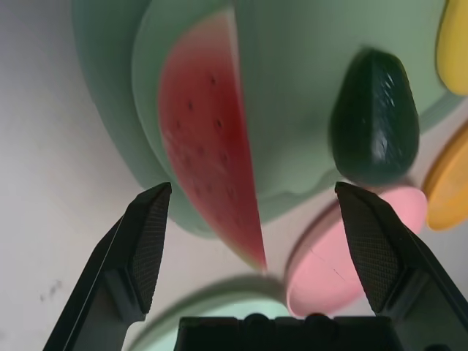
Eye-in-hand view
1. Distance of the avocado from the lens? Report lengths in centimeters. Leave out the unit.
18.4
2. Compute the depth of the red watermelon wedge in camera coordinates. Report lengths in centimeters. Leave out the unit.
13.2
3. How far is the red watermelon wedge at (220, 177) from the avocado at (374, 124)? Report lengths in centimeters. Leave out the unit.
11.6
4. What is the length of the avocado at its widest or tallest, whichever is longer? Report lengths in centimeters. Leave out the unit.
9.1
